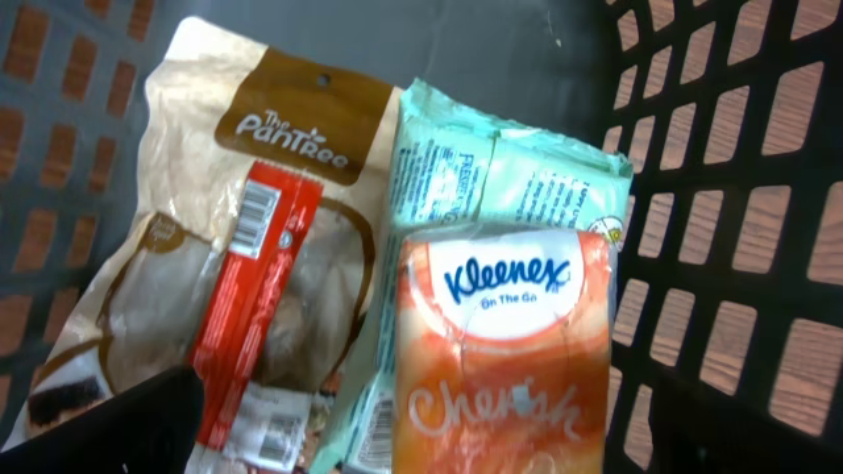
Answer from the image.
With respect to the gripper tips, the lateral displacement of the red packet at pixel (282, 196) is 0.063 m to the left.
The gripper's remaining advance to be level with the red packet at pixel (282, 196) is 0.112 m.
